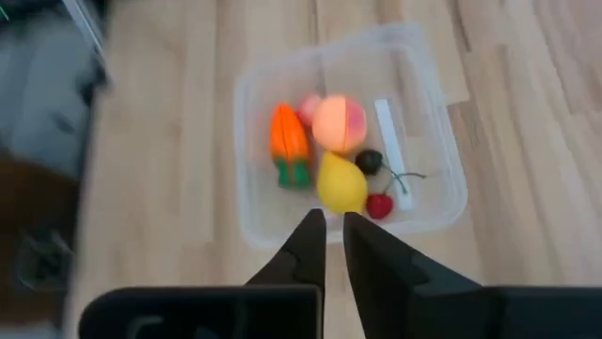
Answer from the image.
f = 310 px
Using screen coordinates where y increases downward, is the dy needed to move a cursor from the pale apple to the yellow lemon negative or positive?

positive

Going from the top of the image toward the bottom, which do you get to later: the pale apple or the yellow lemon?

the yellow lemon

